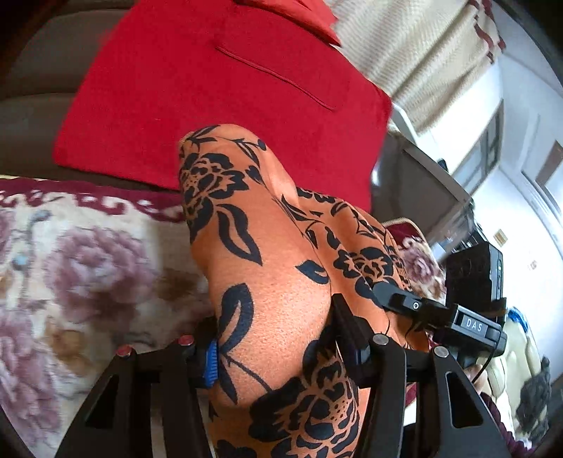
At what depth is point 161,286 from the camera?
22.2 cm

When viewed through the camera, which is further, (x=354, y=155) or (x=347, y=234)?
(x=354, y=155)

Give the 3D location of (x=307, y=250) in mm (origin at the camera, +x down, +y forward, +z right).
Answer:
(4, 128, 16)

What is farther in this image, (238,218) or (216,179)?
(216,179)

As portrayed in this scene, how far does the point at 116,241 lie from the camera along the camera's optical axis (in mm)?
217

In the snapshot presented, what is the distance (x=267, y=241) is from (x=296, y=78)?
20.88 inches

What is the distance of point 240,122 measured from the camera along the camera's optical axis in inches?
15.95

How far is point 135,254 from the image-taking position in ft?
0.74

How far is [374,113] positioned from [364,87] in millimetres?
105

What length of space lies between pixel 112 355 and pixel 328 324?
195 millimetres

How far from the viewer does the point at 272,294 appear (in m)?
0.10

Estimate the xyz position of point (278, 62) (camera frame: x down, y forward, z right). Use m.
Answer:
(-0.446, 0.397, -0.006)

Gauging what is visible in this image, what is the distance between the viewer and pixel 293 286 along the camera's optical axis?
4.19 inches

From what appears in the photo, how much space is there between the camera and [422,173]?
2.883ft

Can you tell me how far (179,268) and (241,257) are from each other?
0.599 ft

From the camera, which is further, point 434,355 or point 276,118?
point 276,118

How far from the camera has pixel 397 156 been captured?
0.93 meters

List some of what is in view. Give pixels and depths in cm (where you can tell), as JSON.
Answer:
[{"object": "red cushion", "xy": [218, 99], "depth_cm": 36.5}, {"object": "flowered blanket", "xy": [88, 282]}]
